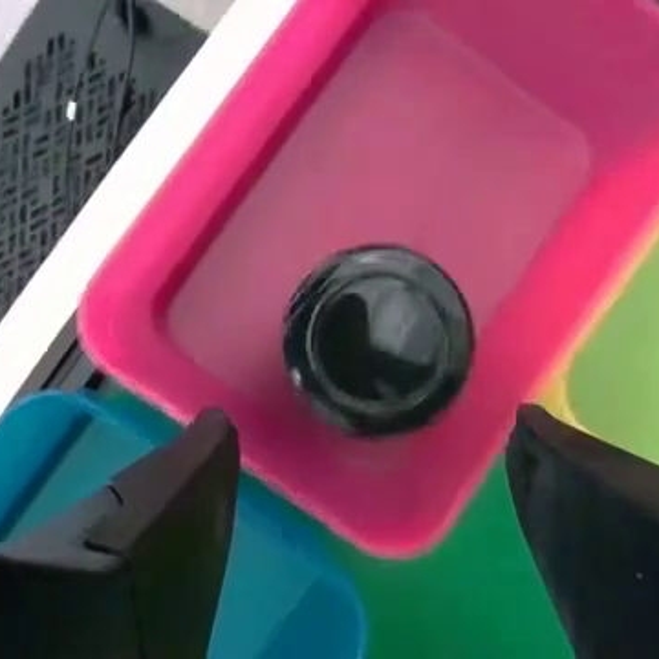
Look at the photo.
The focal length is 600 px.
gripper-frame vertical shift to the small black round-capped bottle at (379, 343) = Up: 0.8 cm
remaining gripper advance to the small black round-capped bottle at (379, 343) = 2.8 cm
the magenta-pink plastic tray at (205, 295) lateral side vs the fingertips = Left
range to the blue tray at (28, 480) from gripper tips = 16.8 cm
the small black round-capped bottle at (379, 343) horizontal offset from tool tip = Right: 0.4 cm
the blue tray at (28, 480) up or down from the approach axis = Down
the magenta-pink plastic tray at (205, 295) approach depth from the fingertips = 13.0 cm
